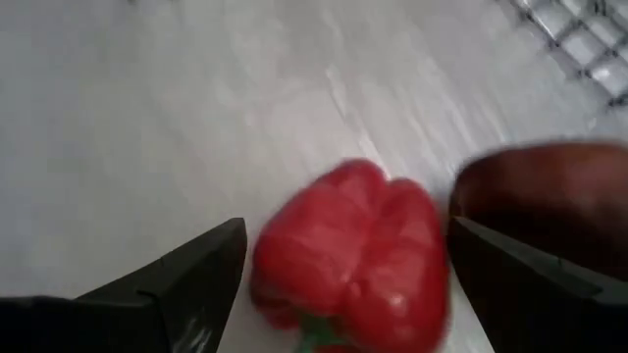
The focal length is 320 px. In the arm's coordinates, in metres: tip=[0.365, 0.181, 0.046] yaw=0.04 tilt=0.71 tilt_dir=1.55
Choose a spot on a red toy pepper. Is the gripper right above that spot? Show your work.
Red toy pepper: at (349, 260)
Going straight down, the gripper lands at: (347, 232)
Error right in the picture ~ 0.000 m
Error up in the picture ~ -0.010 m
Picture right, in the arm's axes = (cos(yaw), sin(yaw)) = (cos(0.04), sin(0.04)) = (0.999, 0.040)
Picture up, in the arm's axes = (-sin(yaw), cos(yaw)) = (-0.040, 0.999)
Move = error right * picture right + error up * picture up = 0.000 * (0.999, 0.040) + (-0.010) * (-0.040, 0.999) = (0.000, -0.010) m
Goal = tip + move = (0.365, 0.181) + (0.000, -0.010) = (0.365, 0.171) m
Length of the move = sqrt(0.000**2 + (-0.010)**2) = 0.010 m
Lined up (within 0.02 m)? 0.010 < 0.02, so yes
